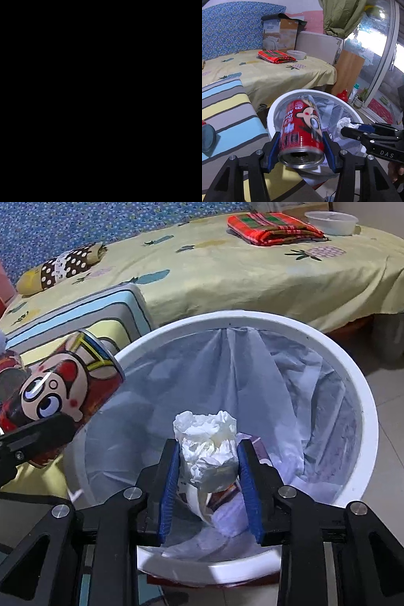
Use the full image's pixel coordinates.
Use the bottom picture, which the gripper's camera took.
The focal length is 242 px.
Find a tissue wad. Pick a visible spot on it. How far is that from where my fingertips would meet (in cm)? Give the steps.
Where the fingertips would meet: at (205, 454), depth ≈ 12.9 cm
Tissue wad: at (208, 447), depth ≈ 11.1 cm
Ahead = object depth - fingertip depth = 11.1 - 12.9 = -1.8 cm
Right of the fingertips ≈ 0.2 cm
Down from the fingertips ≈ -0.8 cm
Total distance = sqrt(ahead^2 + right^2 + down^2) = sqrt((-1.8)^2 + 0.2^2 + (-0.8)^2) = 2.0 cm
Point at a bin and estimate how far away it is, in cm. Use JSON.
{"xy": [364, 409], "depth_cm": 13.7}
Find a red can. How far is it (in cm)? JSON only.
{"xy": [65, 386], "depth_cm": 12.4}
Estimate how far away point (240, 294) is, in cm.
51.6
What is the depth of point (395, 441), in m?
0.569
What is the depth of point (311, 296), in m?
0.520
